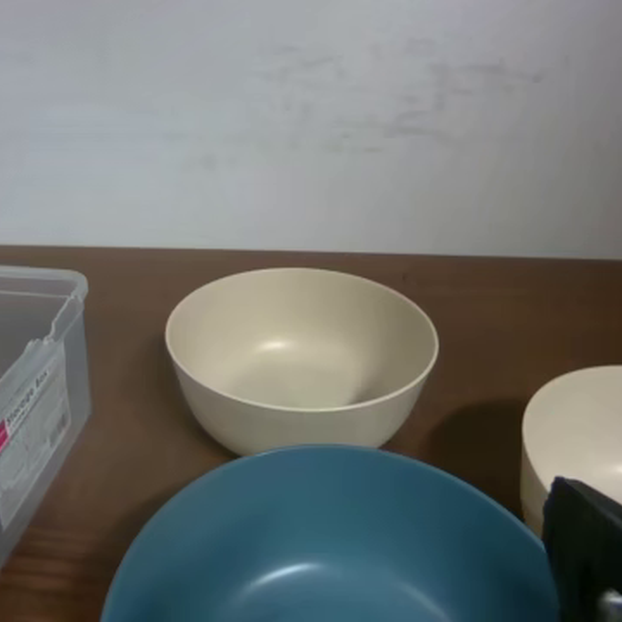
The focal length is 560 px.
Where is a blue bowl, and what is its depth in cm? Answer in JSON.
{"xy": [325, 533], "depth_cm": 26.4}
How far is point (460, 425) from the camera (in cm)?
37.5
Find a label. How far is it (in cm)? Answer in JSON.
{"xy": [30, 431], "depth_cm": 28.3}
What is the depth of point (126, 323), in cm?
49.4
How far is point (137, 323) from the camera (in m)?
0.494
